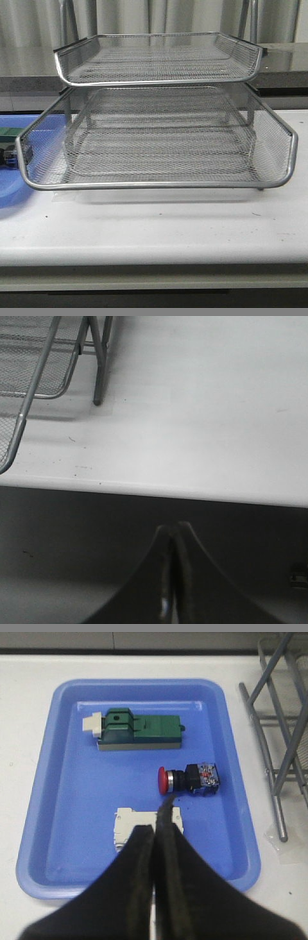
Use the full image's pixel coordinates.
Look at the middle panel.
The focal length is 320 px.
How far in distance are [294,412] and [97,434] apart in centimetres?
25.6

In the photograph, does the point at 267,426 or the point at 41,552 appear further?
the point at 41,552

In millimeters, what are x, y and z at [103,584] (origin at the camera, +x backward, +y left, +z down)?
(-1034, 160, 363)

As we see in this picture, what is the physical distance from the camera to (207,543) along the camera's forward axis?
1.022 m

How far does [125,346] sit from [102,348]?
0.050 metres

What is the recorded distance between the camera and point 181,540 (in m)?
0.098

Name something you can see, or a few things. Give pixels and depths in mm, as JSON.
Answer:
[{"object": "grey floor", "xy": [44, 572], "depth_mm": 1065}]

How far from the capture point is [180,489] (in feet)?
1.211

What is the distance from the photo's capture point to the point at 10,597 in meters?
1.045

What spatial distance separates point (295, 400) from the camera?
1.351 feet

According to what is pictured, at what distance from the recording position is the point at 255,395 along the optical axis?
418 mm

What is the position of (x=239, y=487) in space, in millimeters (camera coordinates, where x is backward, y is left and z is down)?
(-366, -100, 20)

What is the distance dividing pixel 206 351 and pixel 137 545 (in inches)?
29.83

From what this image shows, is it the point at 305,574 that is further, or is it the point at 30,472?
the point at 305,574

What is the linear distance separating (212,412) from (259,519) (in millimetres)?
632

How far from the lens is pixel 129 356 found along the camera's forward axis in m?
0.453

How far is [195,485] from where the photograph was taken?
1.215ft

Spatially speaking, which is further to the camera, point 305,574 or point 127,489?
point 305,574
